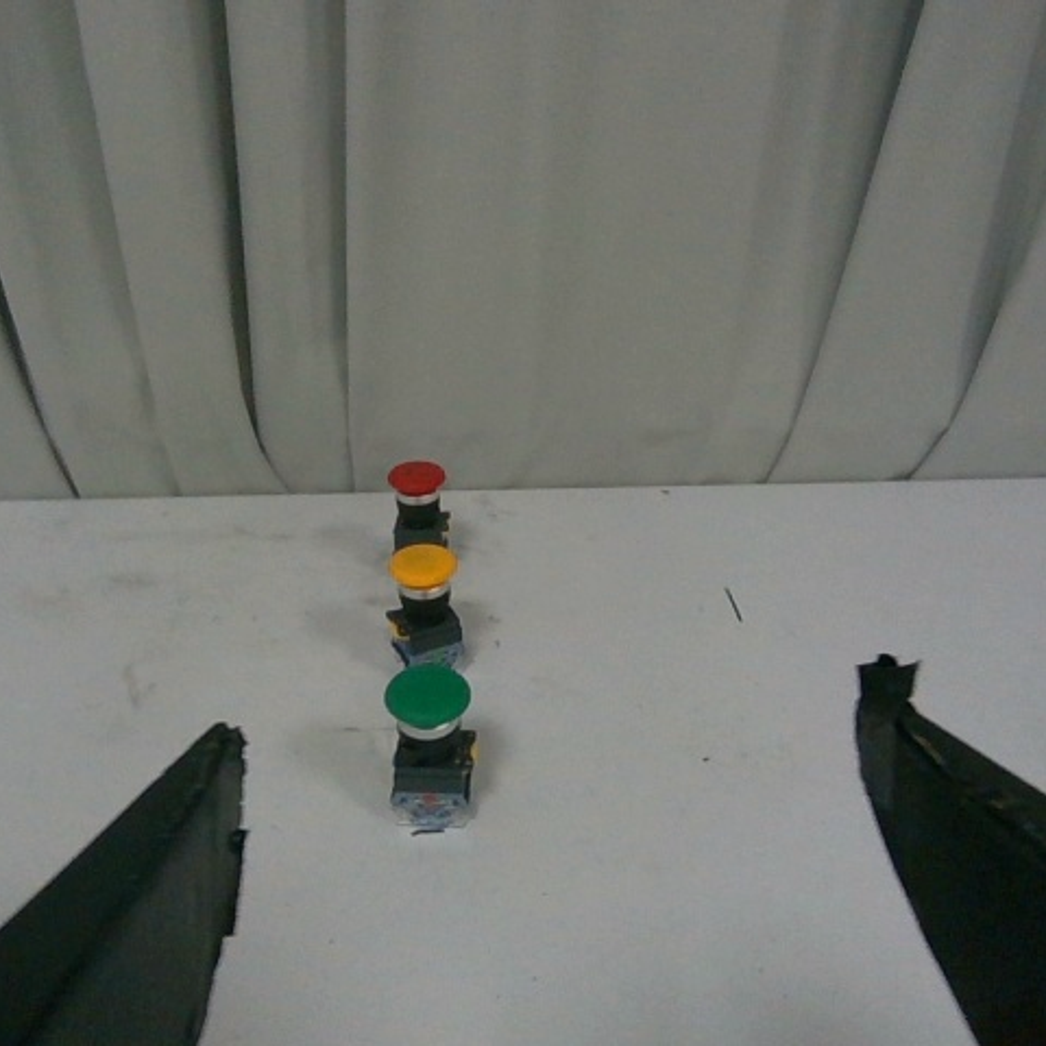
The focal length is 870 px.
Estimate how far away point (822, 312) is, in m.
0.608
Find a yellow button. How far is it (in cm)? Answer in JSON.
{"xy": [423, 565], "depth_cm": 47.3}
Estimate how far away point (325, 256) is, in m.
0.585
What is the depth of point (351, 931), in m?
0.369
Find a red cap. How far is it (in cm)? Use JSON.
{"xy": [412, 478], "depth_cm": 56.7}
